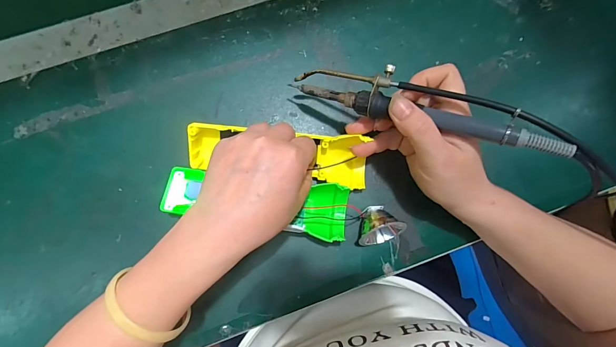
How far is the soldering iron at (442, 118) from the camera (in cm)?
24.9
